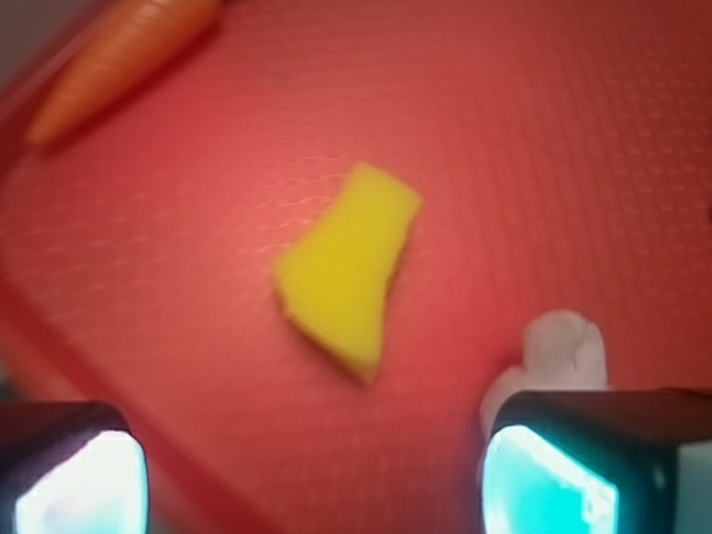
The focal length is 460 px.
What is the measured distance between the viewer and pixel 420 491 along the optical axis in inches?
6.96

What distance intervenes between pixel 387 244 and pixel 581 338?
77 mm

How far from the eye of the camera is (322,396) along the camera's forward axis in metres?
0.180

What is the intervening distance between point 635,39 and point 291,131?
182 mm

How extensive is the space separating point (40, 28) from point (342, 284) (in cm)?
17.5

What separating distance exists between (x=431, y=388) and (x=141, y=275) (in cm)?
12.7

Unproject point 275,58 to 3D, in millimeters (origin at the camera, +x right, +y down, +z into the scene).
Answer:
(-36, -96, 205)

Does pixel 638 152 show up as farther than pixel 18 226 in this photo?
Yes

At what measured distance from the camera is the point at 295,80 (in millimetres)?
205

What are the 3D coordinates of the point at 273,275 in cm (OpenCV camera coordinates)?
(-3.4, 0.3, 18.7)

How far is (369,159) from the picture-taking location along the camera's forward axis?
0.661 ft

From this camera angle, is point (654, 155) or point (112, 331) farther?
point (654, 155)

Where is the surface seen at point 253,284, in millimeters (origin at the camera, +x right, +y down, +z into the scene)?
(-42, 7, 186)

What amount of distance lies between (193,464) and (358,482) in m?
0.064

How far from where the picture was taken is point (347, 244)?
174 millimetres

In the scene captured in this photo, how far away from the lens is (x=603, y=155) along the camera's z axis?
216 mm

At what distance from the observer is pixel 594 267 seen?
8.04 inches

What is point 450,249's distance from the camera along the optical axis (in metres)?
0.198

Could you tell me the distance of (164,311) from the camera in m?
0.179

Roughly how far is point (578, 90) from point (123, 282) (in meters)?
0.226
